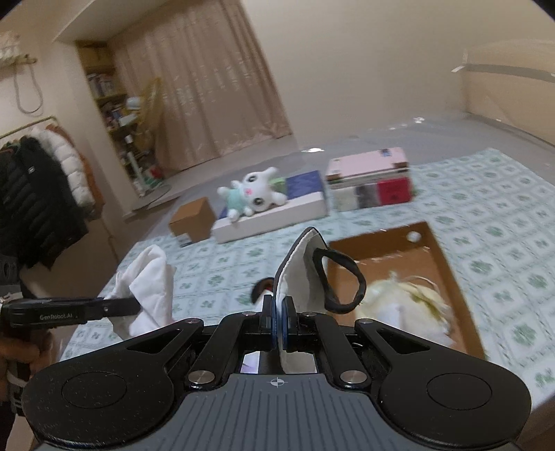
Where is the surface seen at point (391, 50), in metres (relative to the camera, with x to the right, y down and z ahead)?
(0.672, -1.106, 1.112)

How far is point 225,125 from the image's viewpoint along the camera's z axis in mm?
2147

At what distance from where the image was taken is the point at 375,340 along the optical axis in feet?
0.24

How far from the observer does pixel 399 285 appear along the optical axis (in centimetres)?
36.9

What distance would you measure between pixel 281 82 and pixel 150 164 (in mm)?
1577

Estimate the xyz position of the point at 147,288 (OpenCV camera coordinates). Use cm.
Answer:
(-12.7, 4.8, 23.1)

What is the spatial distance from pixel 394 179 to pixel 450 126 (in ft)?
2.90

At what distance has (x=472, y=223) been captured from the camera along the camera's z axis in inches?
18.99

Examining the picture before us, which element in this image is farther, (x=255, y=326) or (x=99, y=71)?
(x=99, y=71)

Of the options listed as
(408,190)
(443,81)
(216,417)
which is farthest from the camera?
(443,81)

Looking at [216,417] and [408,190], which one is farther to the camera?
[408,190]

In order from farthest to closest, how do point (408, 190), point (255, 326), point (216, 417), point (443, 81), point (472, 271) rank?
1. point (443, 81)
2. point (408, 190)
3. point (472, 271)
4. point (255, 326)
5. point (216, 417)

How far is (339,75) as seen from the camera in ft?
4.08

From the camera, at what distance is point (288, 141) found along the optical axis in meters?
1.89

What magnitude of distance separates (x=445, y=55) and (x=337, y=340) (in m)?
1.84

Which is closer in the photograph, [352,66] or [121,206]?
[352,66]

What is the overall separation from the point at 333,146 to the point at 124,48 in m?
2.29

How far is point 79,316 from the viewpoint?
17.8cm

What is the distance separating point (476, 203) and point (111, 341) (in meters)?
1.05

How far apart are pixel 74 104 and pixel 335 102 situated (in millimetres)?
1911

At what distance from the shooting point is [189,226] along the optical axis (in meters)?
0.86

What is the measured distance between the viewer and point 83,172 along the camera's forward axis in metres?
1.14

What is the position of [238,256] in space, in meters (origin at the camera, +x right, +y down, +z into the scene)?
(-0.109, 0.046, 0.729)
